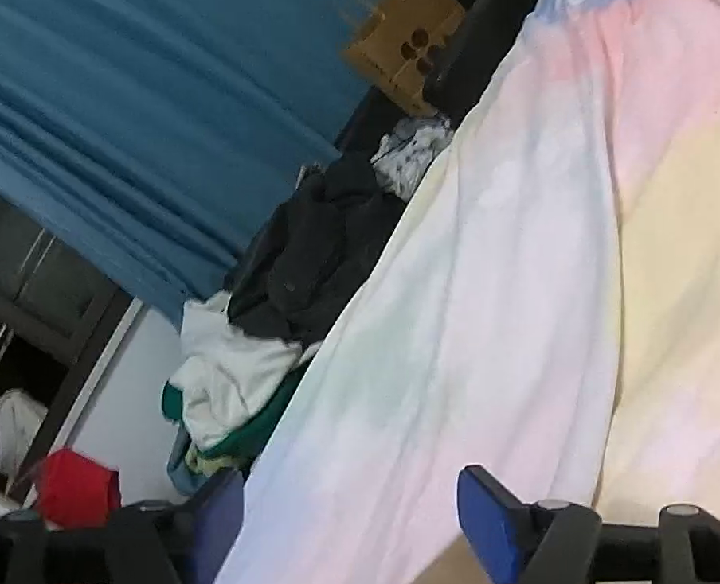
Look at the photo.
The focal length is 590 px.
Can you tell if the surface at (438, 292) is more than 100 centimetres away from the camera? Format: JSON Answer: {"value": false}
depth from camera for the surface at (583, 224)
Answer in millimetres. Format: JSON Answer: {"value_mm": 333}
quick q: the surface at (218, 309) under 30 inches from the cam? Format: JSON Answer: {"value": false}
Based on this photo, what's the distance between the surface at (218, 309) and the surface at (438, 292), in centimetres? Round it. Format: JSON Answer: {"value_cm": 92}
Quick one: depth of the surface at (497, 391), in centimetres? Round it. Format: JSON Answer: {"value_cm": 31}
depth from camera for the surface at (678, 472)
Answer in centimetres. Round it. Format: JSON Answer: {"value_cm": 19}
